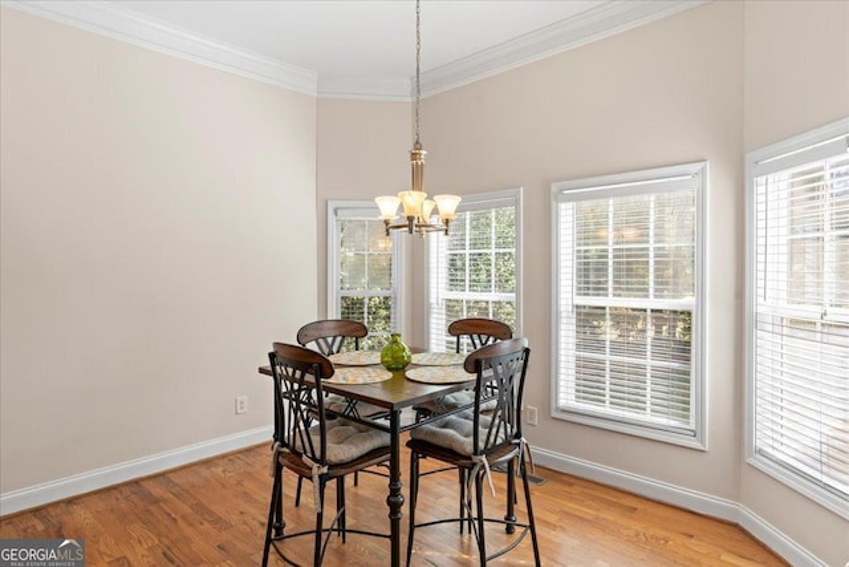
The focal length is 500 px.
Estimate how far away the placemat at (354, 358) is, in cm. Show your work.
Edge pixels: (329, 359), (380, 356)
Physical size ≈ 30.9 cm
Apparent size = sqrt((380 - 329)^2 + (359 - 356)^2) = 51 px
Distance from the camera = focal length * physical size / apparent size = 500 * 30.9 / 51 = 302.9 cm
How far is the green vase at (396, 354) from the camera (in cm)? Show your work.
Edge pixels: (395, 332), (395, 371)
Physical size ≈ 21.8 cm
Apparent size = 371 - 332 = 39 px
Distance from the camera = focal length * physical size / apparent size = 500 * 21.8 / 39 = 279.5 cm
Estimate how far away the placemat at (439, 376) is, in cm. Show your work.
Edge pixels: (405, 377), (473, 374)
Physical size ≈ 35.6 cm
Apparent size = sqrt((473 - 405)^2 + (377 - 374)^2) = 68 px
Distance from the camera = focal length * physical size / apparent size = 500 * 35.6 / 68 = 261.8 cm
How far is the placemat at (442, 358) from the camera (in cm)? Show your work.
Edge pixels: (411, 358), (465, 358)
Physical size ≈ 32.8 cm
Apparent size = 465 - 411 = 54 px
Distance from the camera = focal length * physical size / apparent size = 500 * 32.8 / 54 = 303.7 cm
